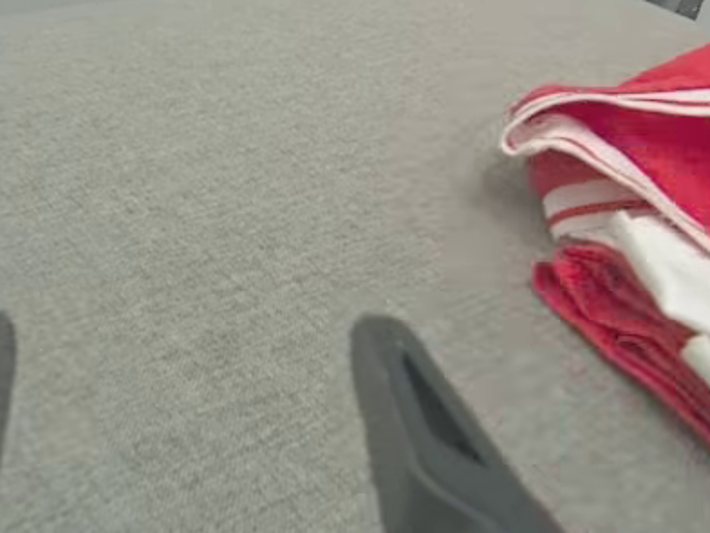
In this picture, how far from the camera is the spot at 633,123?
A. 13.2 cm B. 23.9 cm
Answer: B.
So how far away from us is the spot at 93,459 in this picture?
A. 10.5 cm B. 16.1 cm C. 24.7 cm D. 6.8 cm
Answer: B.
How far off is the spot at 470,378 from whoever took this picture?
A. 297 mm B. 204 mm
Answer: B.
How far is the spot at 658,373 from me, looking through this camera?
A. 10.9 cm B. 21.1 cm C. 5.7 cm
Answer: B.
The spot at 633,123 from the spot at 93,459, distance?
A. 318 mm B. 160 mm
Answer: B.
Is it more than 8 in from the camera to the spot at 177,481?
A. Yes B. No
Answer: B.
